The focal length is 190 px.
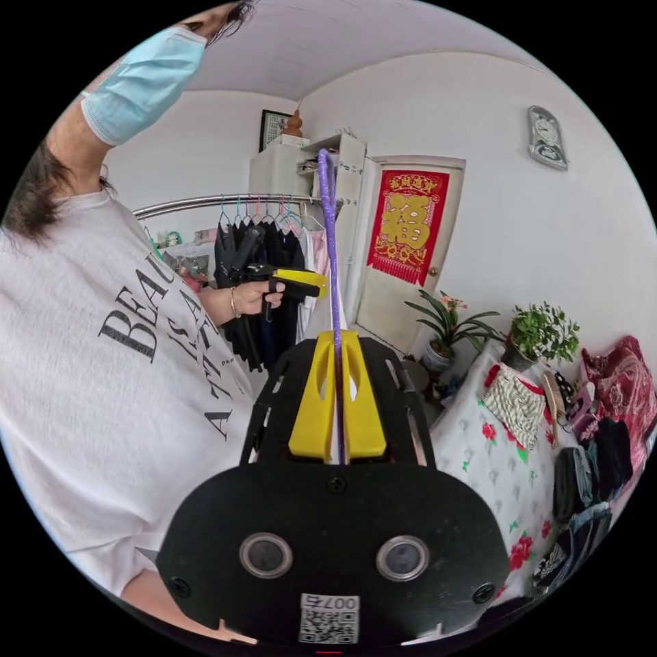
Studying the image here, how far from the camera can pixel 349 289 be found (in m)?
1.821

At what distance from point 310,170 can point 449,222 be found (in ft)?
3.707

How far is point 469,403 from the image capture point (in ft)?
1.845

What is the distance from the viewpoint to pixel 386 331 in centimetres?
177.3

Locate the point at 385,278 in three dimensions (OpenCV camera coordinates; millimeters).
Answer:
(472, -493, 1558)

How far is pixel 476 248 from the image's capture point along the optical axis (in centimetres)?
85.8

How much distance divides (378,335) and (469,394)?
1319 millimetres

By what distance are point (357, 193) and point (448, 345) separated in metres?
1.317

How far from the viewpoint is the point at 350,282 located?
69.83 inches

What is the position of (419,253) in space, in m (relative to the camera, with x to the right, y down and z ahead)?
(0.626, -0.585, 1.199)

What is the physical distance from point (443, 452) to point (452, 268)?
1058 mm

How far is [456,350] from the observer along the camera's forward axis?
3.670ft

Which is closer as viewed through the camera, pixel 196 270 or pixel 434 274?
pixel 434 274

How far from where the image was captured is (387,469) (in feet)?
0.154

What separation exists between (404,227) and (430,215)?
0.216 m

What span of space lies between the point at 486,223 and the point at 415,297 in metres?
0.747

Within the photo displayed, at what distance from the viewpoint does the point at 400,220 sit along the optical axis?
3.912 feet

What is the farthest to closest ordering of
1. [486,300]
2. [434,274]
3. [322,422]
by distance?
1. [434,274]
2. [486,300]
3. [322,422]

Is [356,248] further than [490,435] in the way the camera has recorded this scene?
Yes

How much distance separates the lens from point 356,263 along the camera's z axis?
1.634 meters

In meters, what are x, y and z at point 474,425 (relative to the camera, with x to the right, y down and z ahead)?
(0.481, 0.294, 0.495)

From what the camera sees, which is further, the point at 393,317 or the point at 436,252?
the point at 393,317

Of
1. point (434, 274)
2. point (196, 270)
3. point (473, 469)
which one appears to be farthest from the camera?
point (196, 270)
